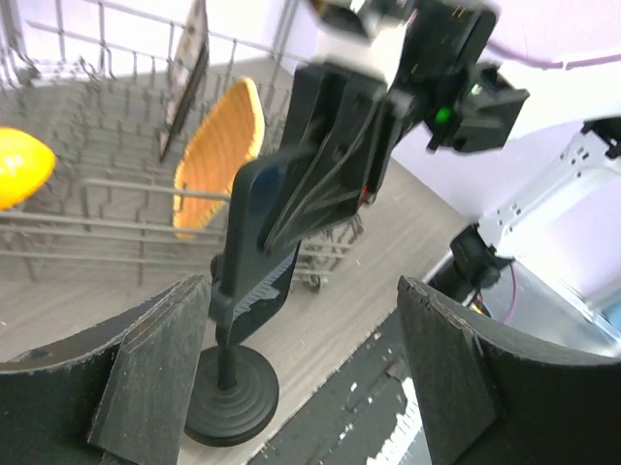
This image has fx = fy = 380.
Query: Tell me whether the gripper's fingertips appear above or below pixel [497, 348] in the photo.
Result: Above.
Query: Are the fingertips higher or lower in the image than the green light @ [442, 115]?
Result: Lower.
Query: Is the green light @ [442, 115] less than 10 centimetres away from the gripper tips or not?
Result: Nope.
